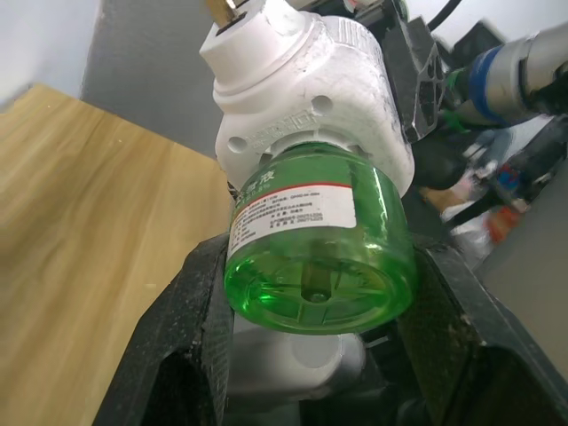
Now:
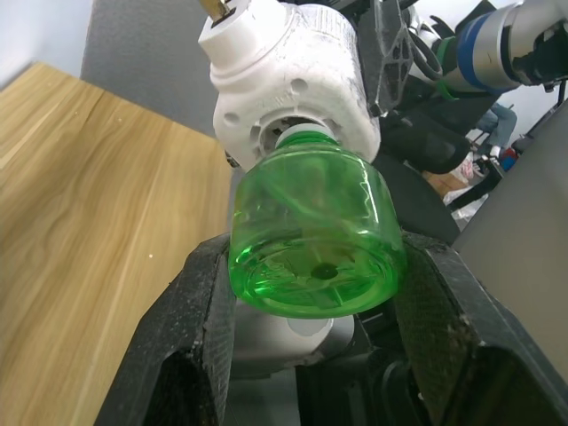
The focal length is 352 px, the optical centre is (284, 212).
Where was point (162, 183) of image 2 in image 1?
[163, 208]
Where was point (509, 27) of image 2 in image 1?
[524, 60]
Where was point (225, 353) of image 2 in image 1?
on the gripper
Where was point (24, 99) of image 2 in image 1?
[22, 122]
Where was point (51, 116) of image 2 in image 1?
[50, 139]
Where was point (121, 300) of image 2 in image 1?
[118, 335]
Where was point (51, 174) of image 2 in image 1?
[47, 200]
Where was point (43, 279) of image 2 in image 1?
[37, 314]
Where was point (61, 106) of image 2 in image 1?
[60, 128]
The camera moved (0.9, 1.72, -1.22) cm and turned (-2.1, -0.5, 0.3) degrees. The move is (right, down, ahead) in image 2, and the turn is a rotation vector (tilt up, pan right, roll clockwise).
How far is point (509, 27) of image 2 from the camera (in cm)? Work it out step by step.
Match in image 1: (524, 60)
Lens distortion: small
Without the rotation = (524, 60) rotated by (2.1, 0.5, -0.3) degrees = (532, 42)
Shift in x = 532 - 509 = 23 px
Pixels from centre = 532 - 284 = 248 px
Depth = (focal length × move right - pixels from centre × move ahead) / shift = (352 × 0.9 - 248 × (-1.22)) / 23 = (316.8 - (-302.56)) / 23 = 619.36 / 23 = 26.9 cm
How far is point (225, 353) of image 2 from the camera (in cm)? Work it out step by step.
Match in image 1: it moves with the camera, so can't triangulate
Estimated depth ≈ 7.4 cm
